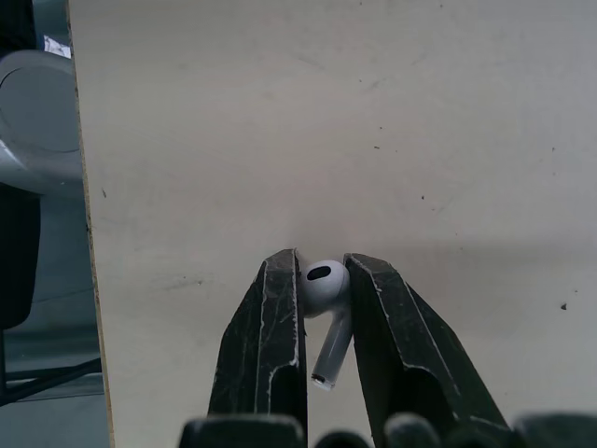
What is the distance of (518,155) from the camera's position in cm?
9.7

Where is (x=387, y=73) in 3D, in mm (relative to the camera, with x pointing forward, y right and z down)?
(98, 24, -41)

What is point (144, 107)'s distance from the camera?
9.8cm

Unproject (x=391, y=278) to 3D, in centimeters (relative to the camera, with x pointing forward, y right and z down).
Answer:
(8.3, 2.1, 1.2)

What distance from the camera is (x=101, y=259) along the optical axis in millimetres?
98

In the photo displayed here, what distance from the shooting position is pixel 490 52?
0.098 m

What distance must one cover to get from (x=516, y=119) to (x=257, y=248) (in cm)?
7.7

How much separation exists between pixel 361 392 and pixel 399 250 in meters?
0.038

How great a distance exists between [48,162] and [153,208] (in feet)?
0.613

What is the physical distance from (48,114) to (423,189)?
0.250 metres

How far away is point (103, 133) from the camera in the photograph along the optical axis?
0.098 metres

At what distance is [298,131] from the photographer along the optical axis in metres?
0.098

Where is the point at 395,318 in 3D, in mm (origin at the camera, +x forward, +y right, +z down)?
(68, 18, 17)

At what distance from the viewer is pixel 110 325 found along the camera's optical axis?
3.83 inches

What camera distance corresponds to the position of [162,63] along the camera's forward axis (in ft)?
0.322

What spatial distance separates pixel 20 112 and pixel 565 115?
28.2cm

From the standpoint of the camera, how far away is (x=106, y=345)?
97 mm

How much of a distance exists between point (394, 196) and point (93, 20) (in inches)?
3.70
